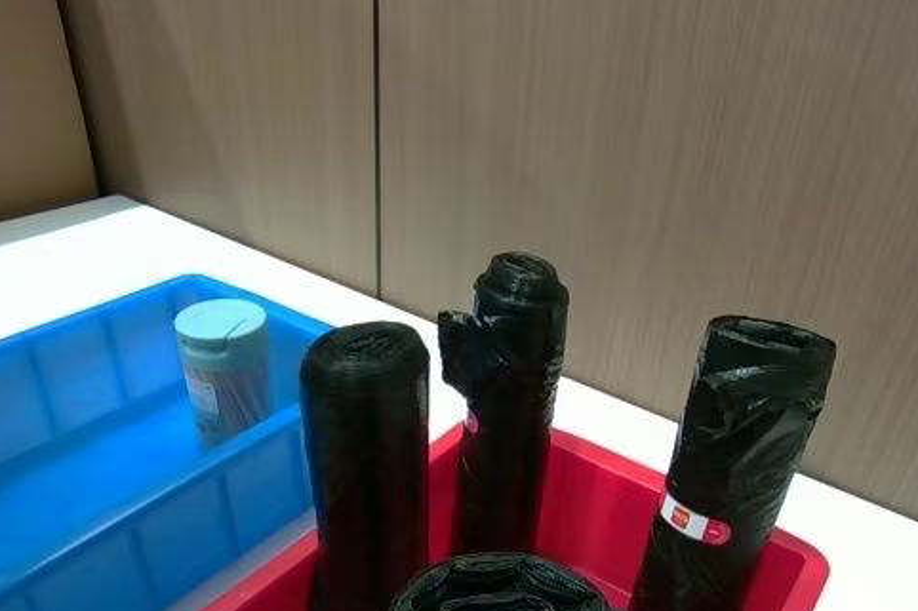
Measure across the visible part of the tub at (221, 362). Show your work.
Real span ≈ 4.6 cm
Opposite edges: (185, 378), (267, 361)
Apparent span = sqrt((267 - 185)^2 + (378 - 361)^2) = 84 px
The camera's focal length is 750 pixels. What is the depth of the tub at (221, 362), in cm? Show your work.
Distance from the camera = focal length * real span / apparent span = 750 * 4.6 / 84 = 41.1 cm
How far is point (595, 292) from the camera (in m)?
0.51
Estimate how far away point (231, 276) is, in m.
0.67
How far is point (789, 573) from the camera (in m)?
0.31
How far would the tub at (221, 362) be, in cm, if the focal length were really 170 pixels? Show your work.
Distance from the camera = focal length * real span / apparent span = 170 * 4.6 / 84 = 9.3 cm
